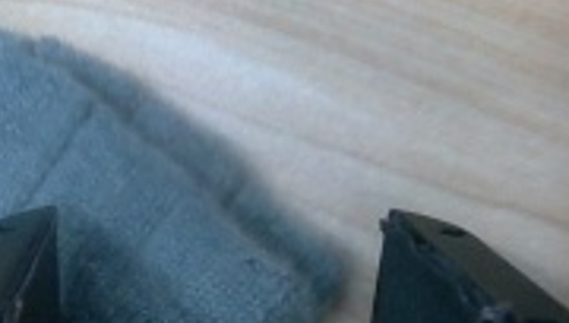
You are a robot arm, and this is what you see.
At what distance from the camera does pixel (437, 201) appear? About 4.7 inches.
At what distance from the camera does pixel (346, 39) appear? About 5.3 inches.
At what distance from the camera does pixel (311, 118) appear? About 5.0 inches.
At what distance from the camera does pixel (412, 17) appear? About 5.3 inches.
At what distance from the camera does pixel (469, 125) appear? About 5.0 inches.
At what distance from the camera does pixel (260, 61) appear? About 5.2 inches.
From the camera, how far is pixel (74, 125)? About 4.0 inches.
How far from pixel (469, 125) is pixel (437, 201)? About 0.6 inches.
